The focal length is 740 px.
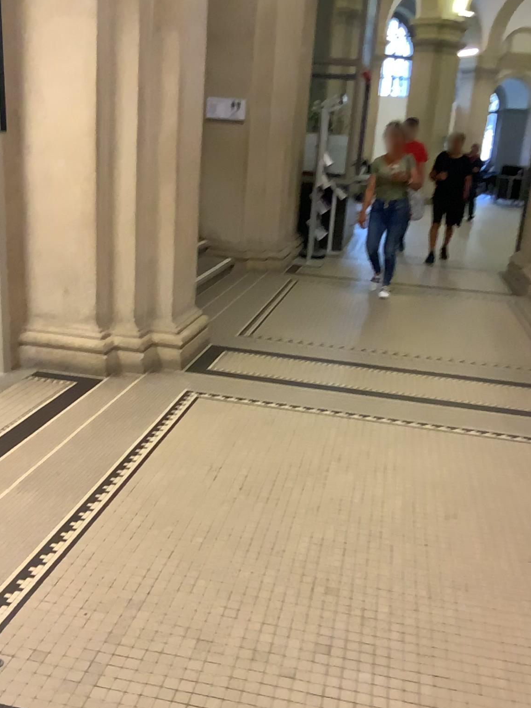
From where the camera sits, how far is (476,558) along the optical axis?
275cm

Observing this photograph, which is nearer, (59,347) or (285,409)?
(285,409)

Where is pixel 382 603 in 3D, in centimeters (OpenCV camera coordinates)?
(39, 83, 243)

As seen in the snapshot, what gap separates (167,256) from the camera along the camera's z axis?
15.2 feet

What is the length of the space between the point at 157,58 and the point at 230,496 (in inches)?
105

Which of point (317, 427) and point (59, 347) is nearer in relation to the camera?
point (317, 427)

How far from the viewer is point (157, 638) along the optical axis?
2.18 meters

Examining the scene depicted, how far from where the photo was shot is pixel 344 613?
2.36m

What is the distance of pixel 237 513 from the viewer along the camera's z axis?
2959 mm

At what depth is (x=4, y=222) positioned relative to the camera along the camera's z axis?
4.25 meters

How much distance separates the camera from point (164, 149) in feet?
14.7

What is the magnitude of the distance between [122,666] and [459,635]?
1039 millimetres

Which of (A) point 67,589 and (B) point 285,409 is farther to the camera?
(B) point 285,409

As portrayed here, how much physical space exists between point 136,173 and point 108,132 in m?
0.28

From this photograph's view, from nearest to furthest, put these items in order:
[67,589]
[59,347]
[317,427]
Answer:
[67,589] < [317,427] < [59,347]

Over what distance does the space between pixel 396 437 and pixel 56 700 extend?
7.82ft

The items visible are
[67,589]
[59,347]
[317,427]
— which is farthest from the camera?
[59,347]

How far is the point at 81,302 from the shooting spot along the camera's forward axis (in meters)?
4.50

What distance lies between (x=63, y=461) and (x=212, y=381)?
1.42 m

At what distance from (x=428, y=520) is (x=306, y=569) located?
2.21 ft

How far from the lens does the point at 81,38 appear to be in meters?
4.09

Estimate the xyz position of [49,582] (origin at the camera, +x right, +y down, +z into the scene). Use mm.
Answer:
(-702, 745, 2374)

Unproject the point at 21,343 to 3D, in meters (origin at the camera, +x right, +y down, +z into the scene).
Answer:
(-1.49, -0.06, 4.49)
